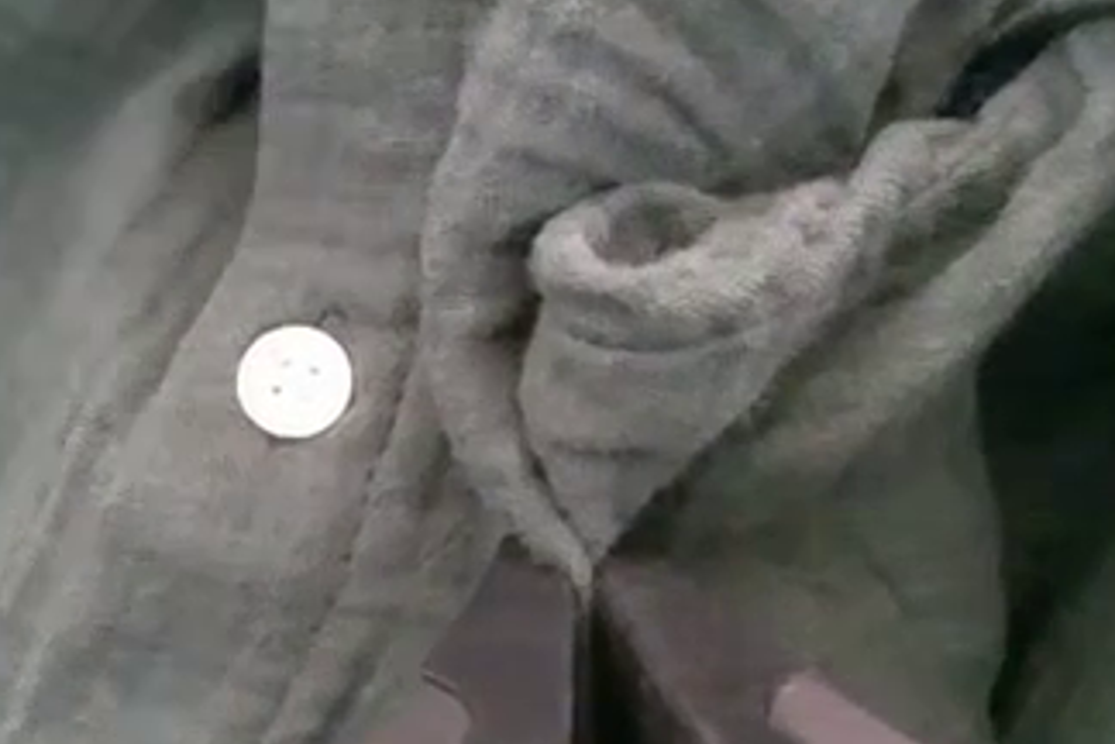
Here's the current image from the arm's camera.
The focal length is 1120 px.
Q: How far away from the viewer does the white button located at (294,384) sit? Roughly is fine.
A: Around 0.11m
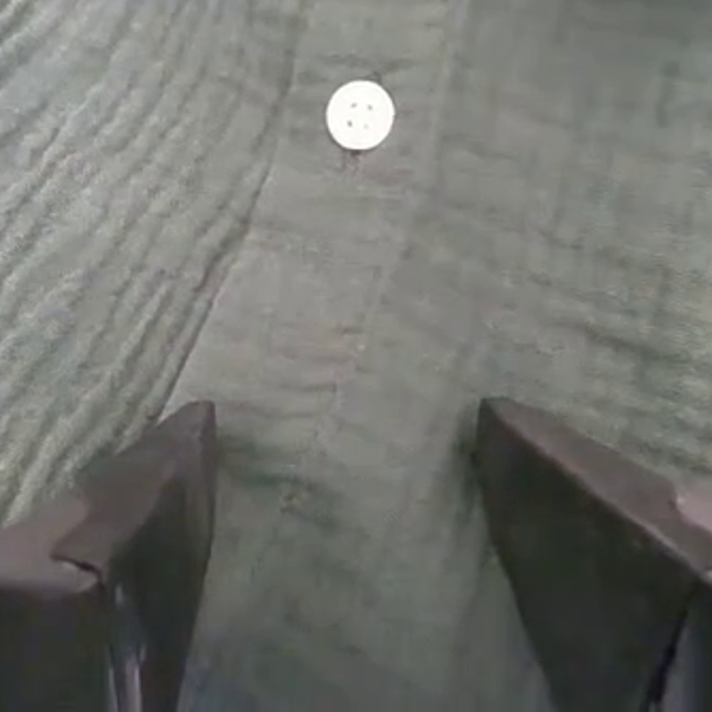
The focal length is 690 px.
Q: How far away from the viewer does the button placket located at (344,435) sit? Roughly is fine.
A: Around 0.10m
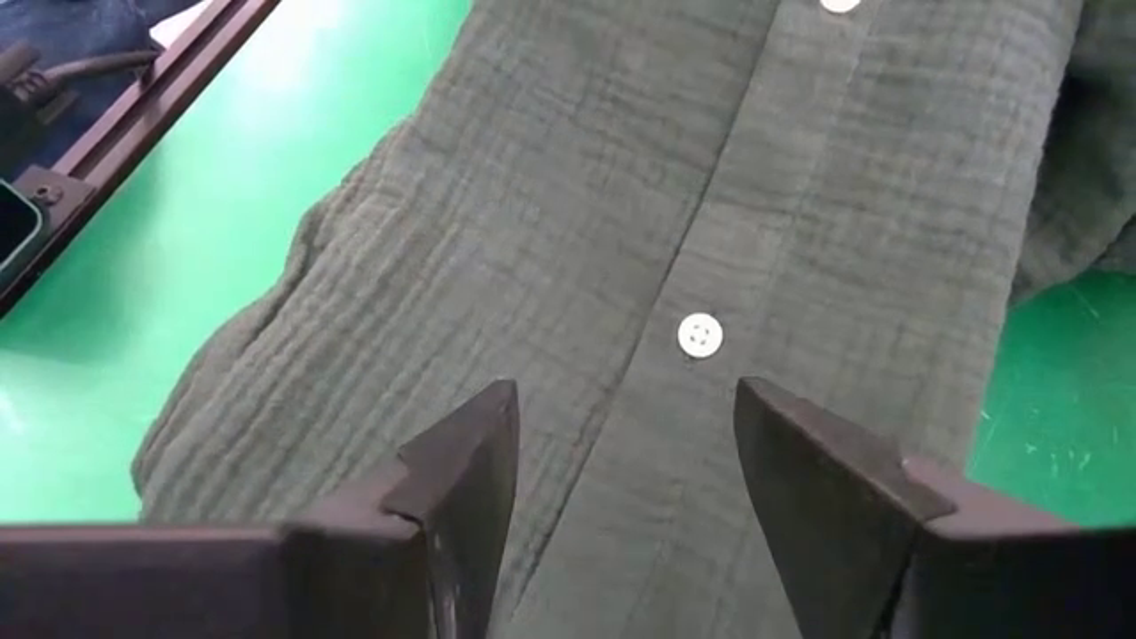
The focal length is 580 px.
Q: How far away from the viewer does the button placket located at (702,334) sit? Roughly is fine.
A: Around 0.14m
